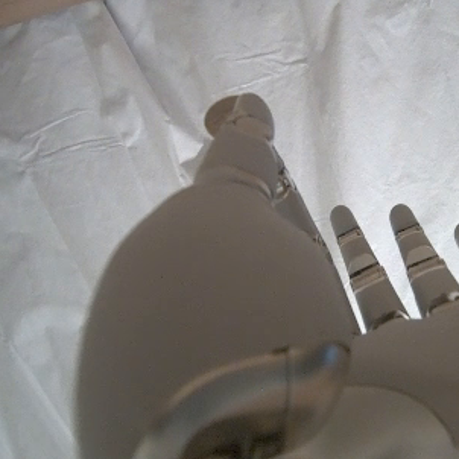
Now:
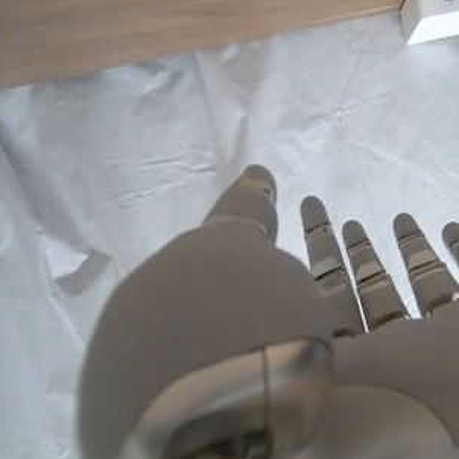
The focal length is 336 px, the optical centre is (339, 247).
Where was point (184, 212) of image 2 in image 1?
[280, 103]
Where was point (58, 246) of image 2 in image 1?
[181, 135]
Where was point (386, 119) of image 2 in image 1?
out of view
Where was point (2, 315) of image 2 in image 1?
[140, 194]
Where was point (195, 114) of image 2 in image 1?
[288, 5]
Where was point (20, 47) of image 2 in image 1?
out of view
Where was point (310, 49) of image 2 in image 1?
out of view
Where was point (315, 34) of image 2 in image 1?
out of view
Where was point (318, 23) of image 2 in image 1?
out of view
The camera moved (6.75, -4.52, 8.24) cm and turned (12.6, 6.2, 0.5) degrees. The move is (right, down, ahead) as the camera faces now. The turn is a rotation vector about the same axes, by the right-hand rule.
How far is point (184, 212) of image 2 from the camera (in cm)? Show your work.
Same point in image 1: (280, 103)
Lens distortion: small, but non-square pixels can throw off triangulation
Depth ≈ 49.5 cm
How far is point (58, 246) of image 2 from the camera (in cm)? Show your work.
Same point in image 1: (181, 135)
Lens distortion: small, but non-square pixels can throw off triangulation
Depth ≈ 47.7 cm
